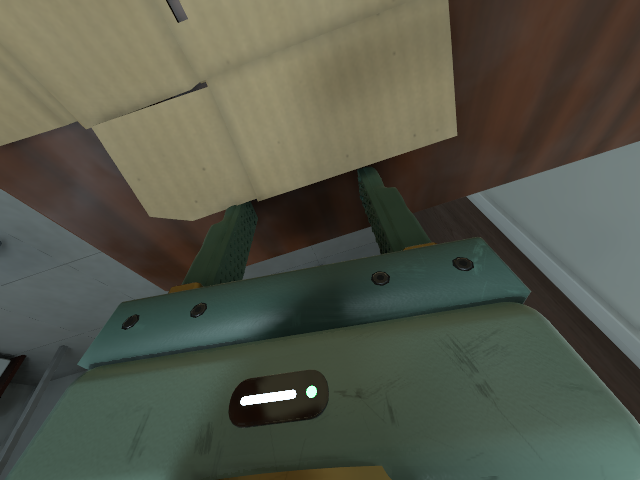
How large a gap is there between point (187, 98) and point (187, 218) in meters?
0.061

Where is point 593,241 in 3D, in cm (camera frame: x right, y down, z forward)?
(47.4, 0.3, 40.5)

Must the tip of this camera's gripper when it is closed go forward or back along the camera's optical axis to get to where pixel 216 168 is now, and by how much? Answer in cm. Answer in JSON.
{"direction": "back", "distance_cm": 2.3}

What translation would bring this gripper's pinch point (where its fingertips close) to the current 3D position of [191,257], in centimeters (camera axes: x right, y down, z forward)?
(-10.0, 4.4, 5.0)

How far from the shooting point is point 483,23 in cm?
11.8

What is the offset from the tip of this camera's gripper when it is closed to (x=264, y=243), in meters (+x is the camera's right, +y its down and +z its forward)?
(-0.039, 0.032, 0.054)

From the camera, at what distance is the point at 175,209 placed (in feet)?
0.431

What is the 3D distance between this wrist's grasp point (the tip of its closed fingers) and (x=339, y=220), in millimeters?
58

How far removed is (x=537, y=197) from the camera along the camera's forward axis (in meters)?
0.484

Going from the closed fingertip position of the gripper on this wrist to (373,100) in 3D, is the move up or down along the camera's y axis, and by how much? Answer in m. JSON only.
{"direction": "up", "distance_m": 0.042}

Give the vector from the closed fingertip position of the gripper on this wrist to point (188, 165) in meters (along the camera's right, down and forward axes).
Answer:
(-0.060, -0.011, -0.025)

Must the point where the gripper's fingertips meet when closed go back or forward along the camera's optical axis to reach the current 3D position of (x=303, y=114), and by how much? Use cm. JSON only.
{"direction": "back", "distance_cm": 3.0}

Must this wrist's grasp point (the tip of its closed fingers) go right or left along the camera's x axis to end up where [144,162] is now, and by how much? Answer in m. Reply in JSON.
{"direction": "left", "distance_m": 0.081}

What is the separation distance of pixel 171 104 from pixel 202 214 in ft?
0.182

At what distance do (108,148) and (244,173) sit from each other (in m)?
0.065

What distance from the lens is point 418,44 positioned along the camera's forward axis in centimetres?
11.1

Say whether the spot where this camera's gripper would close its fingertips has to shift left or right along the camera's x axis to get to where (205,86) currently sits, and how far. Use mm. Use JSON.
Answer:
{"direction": "left", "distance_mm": 47}

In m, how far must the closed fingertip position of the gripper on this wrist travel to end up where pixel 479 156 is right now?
0.139

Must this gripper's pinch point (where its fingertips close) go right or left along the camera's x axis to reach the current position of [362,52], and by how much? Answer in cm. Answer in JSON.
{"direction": "right", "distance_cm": 3.0}

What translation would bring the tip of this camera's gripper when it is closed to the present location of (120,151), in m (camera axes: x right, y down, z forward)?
(-0.091, -0.016, -0.032)
